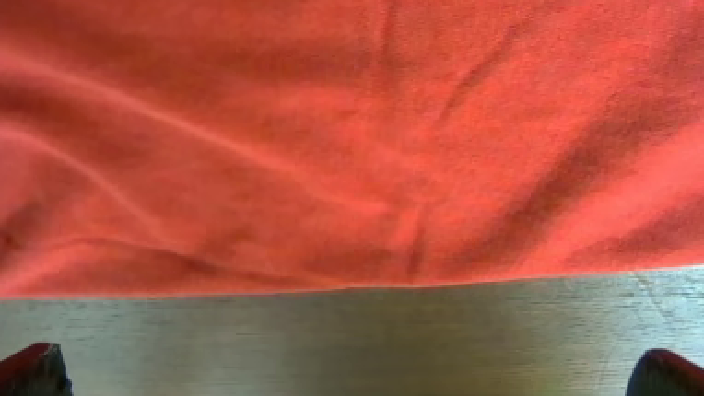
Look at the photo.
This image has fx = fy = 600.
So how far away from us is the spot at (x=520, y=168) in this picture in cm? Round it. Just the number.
19

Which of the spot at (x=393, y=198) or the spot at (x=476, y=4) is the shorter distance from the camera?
spot at (x=476, y=4)

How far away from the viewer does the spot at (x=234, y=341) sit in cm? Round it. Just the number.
25

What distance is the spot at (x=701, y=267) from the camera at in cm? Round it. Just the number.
20

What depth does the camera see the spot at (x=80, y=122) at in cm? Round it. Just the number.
19

